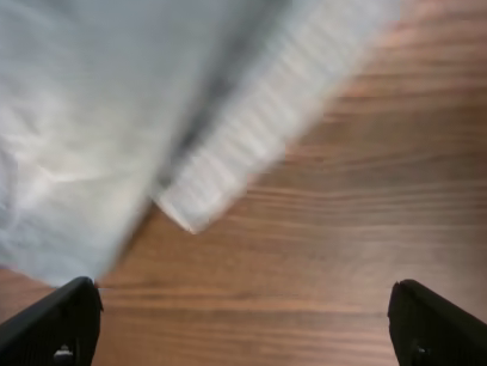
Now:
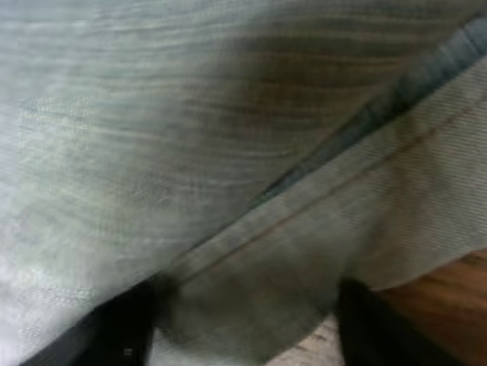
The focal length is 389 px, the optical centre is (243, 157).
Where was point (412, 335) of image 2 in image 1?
on the gripper
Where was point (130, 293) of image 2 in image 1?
on the gripper
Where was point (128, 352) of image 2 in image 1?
on the gripper
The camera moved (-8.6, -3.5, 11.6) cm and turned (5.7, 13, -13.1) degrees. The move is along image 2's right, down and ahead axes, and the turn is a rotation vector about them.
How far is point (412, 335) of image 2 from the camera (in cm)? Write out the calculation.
Match in image 1: it moves with the camera, so can't triangulate
Estimated depth ≈ 6.4 cm
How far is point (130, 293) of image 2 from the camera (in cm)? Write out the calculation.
Match in image 1: it moves with the camera, so can't triangulate
Estimated depth ≈ 8.1 cm
